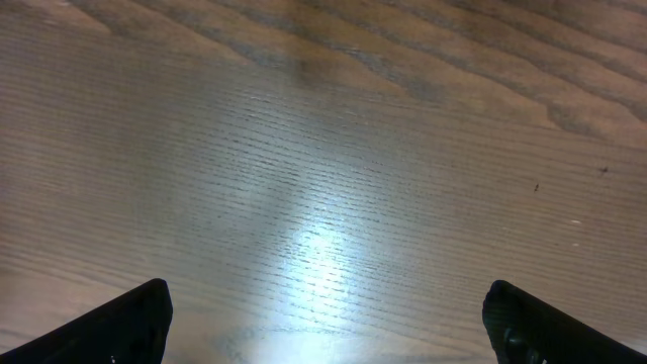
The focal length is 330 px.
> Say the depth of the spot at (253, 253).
Looks like 22.7 cm.
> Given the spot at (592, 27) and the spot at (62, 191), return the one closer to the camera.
The spot at (592, 27), it seems.
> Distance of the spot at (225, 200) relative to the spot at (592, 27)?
Just about 22.4 cm.
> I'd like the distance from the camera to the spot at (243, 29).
Its depth is about 17.1 cm.
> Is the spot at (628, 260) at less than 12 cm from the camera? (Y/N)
N
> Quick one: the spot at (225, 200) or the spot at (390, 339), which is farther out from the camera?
The spot at (390, 339) is further away.
